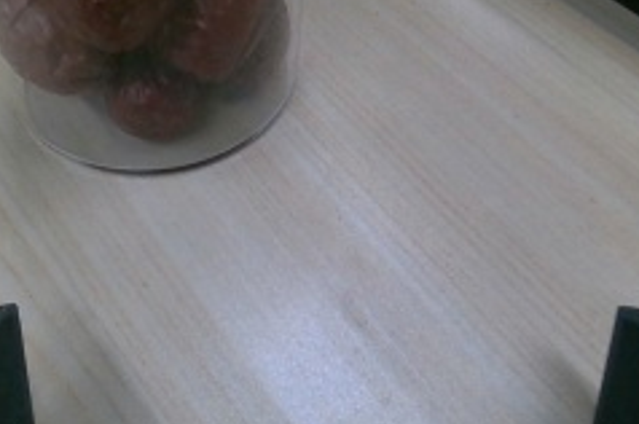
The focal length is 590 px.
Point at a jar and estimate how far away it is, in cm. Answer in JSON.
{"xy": [149, 52], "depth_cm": 10.0}
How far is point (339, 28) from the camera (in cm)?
14.0
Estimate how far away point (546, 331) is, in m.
0.104
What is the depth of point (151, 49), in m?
0.099
